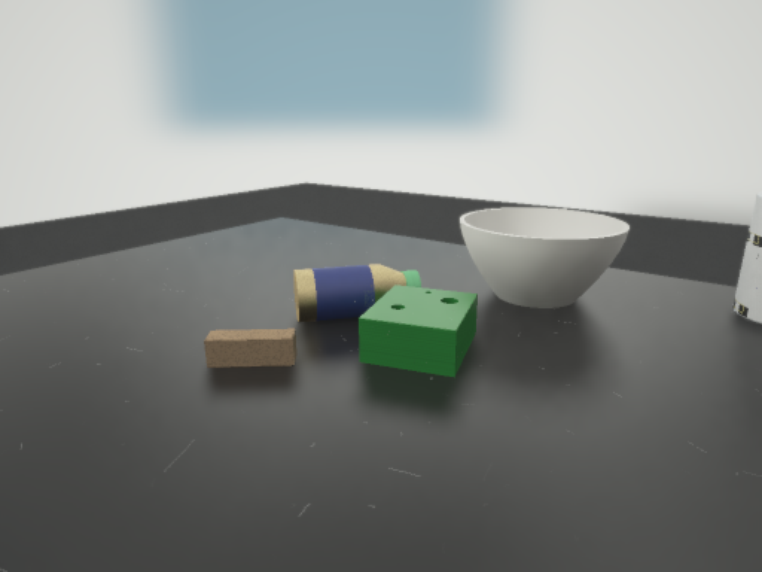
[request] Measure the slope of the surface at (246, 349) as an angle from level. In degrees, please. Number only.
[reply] 90
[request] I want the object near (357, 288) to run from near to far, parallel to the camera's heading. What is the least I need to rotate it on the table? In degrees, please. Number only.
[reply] 76
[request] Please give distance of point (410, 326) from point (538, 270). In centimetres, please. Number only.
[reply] 15.1
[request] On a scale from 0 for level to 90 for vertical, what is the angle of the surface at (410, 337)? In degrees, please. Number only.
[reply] 90
